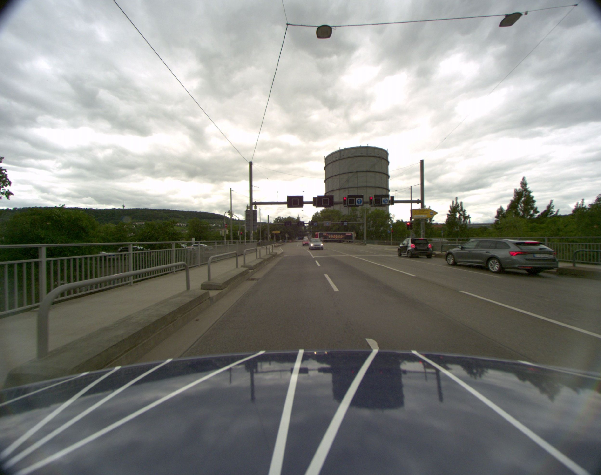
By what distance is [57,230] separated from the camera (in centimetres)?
2435

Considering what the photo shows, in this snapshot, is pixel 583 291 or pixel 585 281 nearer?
pixel 583 291

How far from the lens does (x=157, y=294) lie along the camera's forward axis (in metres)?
6.20

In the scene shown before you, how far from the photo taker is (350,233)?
260 ft

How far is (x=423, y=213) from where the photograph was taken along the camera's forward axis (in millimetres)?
24572

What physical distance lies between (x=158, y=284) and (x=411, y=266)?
40.9ft

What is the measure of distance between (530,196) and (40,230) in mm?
52355

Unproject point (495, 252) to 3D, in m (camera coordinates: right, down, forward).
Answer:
(8.28, 0.63, 9.30)

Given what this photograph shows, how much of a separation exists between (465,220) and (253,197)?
28.6m

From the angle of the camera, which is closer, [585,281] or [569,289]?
[569,289]

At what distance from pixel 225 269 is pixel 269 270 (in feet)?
7.63

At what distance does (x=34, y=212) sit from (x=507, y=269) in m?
39.7

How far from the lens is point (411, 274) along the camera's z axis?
9.79 meters

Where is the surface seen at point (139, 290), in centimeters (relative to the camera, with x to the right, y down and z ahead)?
(-493, 163, 675)

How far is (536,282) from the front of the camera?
790 centimetres

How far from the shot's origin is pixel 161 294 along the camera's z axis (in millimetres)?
6283

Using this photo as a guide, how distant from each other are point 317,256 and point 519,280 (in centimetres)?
1394

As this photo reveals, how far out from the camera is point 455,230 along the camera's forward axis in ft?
101

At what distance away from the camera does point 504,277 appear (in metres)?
8.96

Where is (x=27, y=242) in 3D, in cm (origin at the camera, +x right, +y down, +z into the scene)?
(-2698, 50, 2183)

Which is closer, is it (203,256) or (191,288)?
(191,288)

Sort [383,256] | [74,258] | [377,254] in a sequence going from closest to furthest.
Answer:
[383,256]
[377,254]
[74,258]

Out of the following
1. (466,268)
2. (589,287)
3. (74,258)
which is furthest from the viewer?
(74,258)
